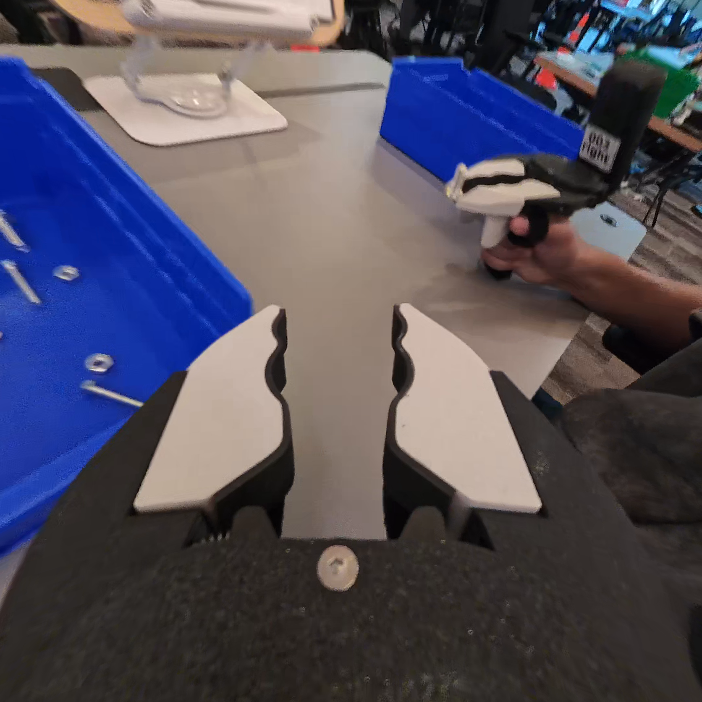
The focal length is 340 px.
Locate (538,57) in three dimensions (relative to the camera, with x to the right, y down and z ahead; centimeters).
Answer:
(81.0, -128.4, 141.8)

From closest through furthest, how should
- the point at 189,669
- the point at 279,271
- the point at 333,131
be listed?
the point at 189,669 → the point at 279,271 → the point at 333,131

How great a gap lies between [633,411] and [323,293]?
11.32 inches

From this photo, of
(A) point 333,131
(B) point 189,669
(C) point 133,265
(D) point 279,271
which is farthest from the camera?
(A) point 333,131

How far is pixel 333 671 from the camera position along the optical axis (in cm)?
4.2

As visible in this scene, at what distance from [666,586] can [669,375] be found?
0.215 metres

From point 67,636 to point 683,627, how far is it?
29.1cm

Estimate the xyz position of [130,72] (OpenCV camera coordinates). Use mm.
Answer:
(-266, -337, 380)

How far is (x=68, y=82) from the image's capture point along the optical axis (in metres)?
0.404

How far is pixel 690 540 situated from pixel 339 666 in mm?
298

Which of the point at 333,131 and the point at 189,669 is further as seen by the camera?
the point at 333,131

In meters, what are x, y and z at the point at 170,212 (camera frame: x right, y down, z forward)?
(-0.107, -0.083, 0.193)

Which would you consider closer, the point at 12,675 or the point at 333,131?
the point at 12,675

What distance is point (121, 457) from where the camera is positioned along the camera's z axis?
6.9 cm

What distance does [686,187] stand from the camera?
330.4 centimetres

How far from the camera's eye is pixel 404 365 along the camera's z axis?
3.85 inches

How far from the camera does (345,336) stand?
0.309 metres

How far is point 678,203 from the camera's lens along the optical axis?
300.5cm

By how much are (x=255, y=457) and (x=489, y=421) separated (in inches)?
2.05

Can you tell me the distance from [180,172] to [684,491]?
534 millimetres

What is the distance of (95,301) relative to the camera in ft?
0.840

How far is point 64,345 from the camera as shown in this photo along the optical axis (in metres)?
0.232

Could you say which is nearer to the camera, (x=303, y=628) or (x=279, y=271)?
(x=303, y=628)
